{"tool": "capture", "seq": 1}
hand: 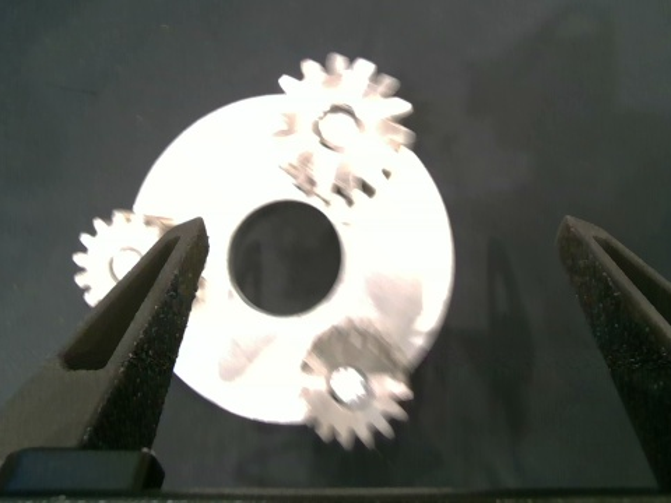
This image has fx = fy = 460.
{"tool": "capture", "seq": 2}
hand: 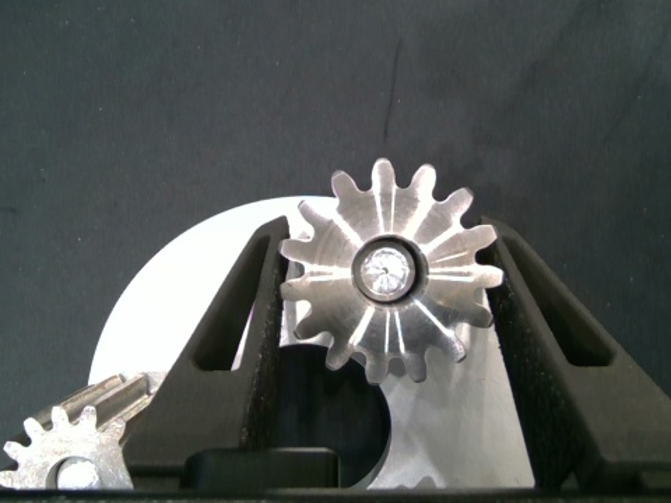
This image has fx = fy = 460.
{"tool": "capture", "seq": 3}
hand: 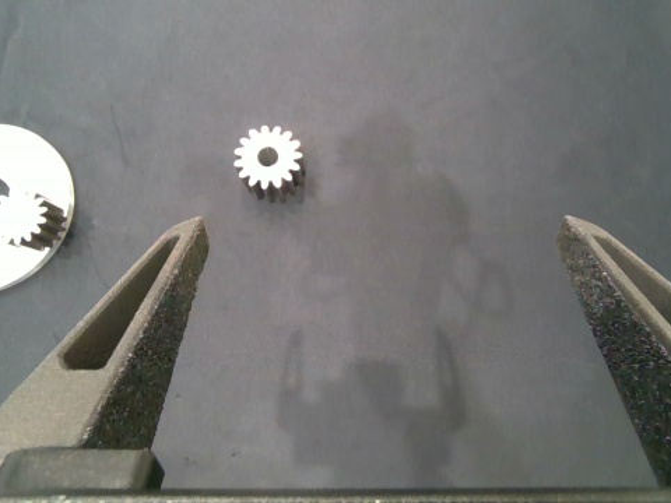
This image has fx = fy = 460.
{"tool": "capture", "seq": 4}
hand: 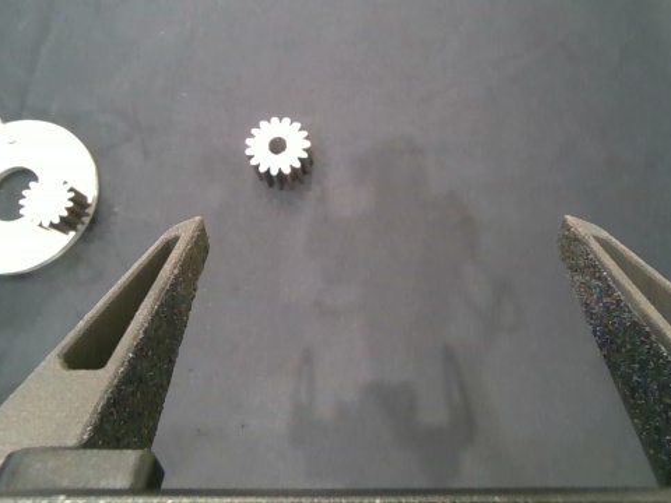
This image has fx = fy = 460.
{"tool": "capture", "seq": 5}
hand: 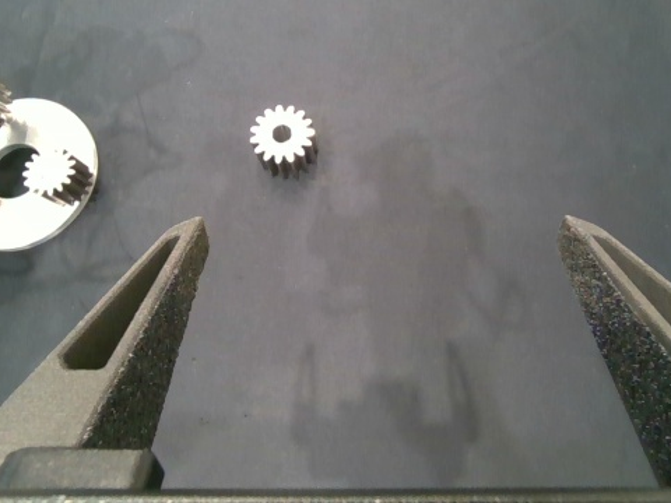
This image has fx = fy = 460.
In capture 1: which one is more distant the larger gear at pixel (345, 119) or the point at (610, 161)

the point at (610, 161)

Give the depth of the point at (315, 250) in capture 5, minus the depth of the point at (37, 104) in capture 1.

15.7 cm

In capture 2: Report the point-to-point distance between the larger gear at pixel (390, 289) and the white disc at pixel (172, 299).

6.9 cm

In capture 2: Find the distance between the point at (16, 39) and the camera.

14.2 cm

